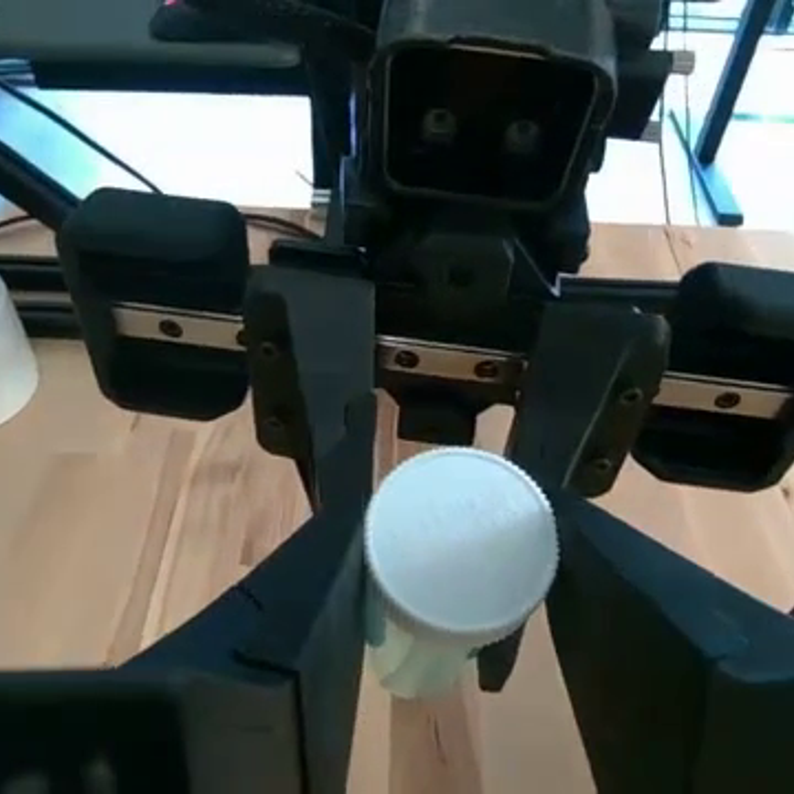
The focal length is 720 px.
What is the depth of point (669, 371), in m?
0.171
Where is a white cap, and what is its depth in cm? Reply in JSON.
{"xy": [459, 521], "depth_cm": 9.4}
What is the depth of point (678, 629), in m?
0.065
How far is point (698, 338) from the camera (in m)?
0.166
